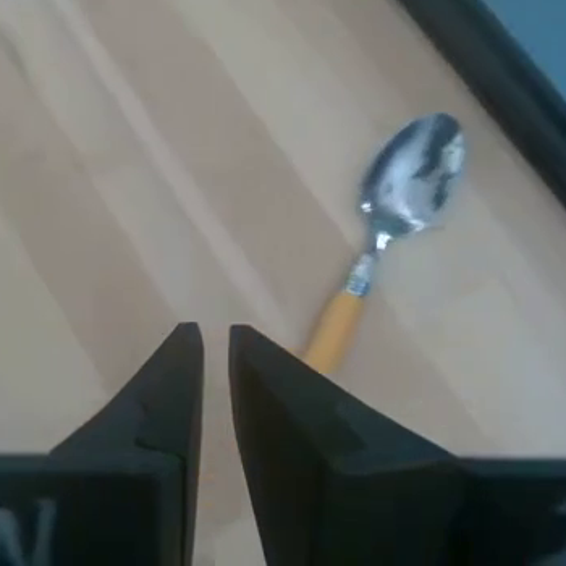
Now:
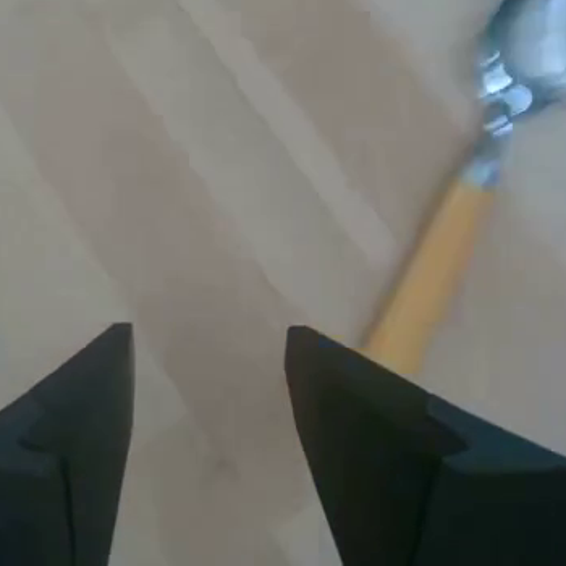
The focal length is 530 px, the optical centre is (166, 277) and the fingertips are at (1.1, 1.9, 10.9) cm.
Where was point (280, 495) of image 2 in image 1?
[213, 516]
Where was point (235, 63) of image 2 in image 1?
[183, 194]
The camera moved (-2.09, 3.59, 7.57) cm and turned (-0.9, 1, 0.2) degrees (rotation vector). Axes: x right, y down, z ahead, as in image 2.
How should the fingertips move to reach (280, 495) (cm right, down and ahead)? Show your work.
Same point in image 1: (213, 516)
Lens distortion: small
Corrected for the turn = (213, 516) rotated by (0.9, -1, -0.2) degrees = (204, 506)
Shift in x = 204 - 280 = -76 px
Pixels from centre = 204 - 166 = 38 px
Depth = (focal length * move right - pixels from centre * move ahead) / shift = (530 * (-2.09) - 38 * 7.57) / (-76) = (-1107.7 - 287.66) / (-76) = -1395.36 / (-76) = 18.4 cm
Right of the camera = (x - centre x) * depth / focal length = (280 - 166) * 18.4 / 530 = 4.0 cm
Down from the camera = (y - centre y) * depth / focal length = (495 - 277) * 18.4 / 530 = 7.6 cm
Offset = (right, down, depth) - fingertips = (4.0, 7.6, 18.4) - (1.1, 1.9, 10.9) = (2.9, 5.7, 7.5) cm
Between the fingers? no
